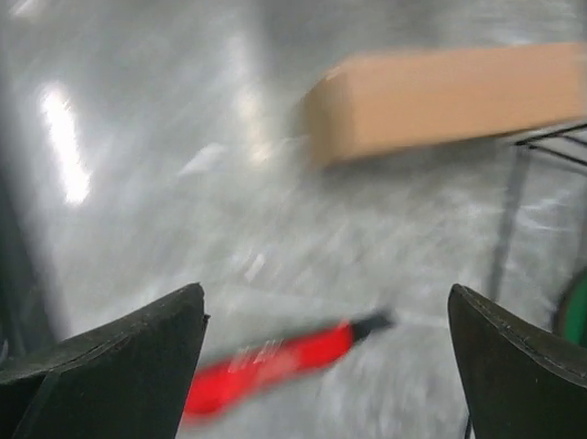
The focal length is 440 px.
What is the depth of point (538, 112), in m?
0.287
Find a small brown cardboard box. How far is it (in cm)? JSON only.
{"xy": [385, 102], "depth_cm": 25.1}
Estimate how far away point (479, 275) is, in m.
0.387
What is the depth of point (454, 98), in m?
0.265
